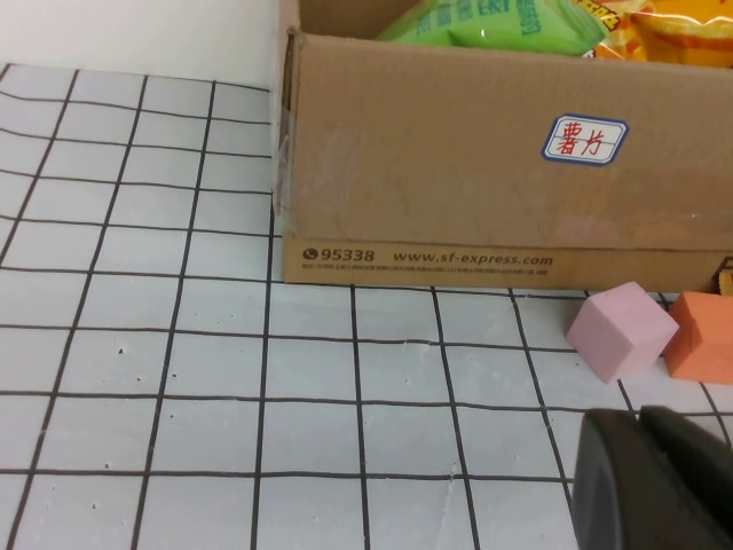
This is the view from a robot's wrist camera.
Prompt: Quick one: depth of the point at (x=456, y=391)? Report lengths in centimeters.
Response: Around 37 centimeters

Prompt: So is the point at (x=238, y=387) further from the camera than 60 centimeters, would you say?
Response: No

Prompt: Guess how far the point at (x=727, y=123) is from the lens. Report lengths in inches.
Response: Around 13 inches

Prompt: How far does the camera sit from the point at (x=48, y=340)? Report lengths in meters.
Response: Around 0.36 meters

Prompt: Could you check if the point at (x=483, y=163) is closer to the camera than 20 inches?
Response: Yes

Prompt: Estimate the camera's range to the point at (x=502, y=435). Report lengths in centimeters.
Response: Around 35 centimeters

